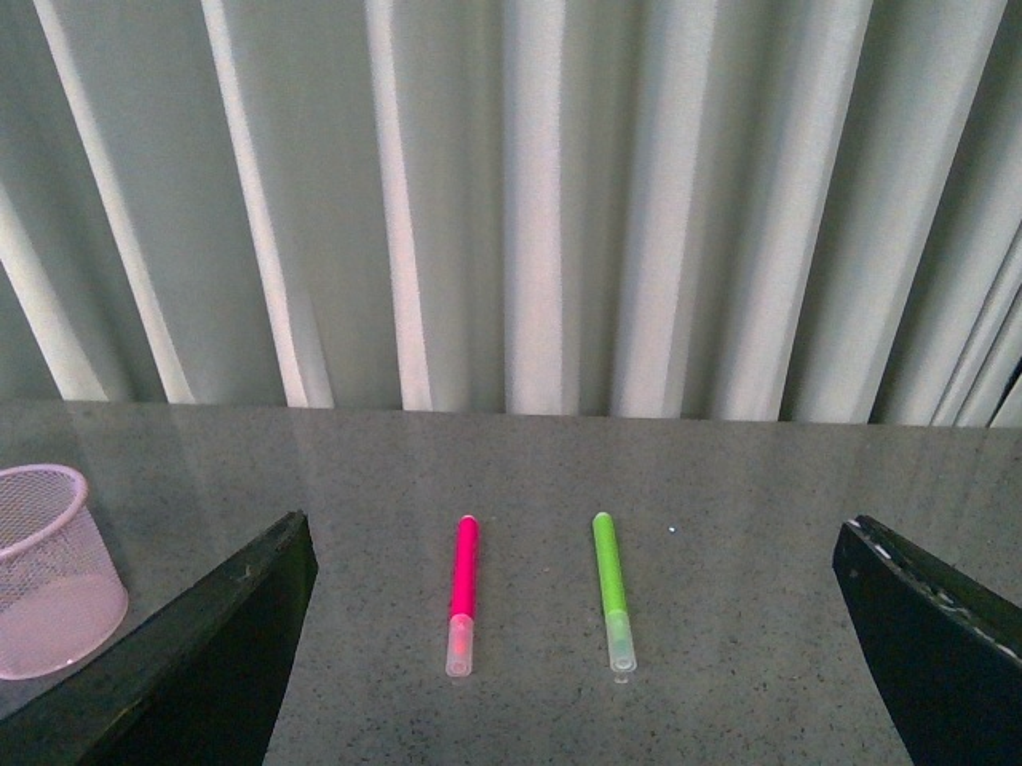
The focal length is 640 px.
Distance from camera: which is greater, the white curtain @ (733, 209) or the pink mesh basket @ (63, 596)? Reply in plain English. My answer is the white curtain.
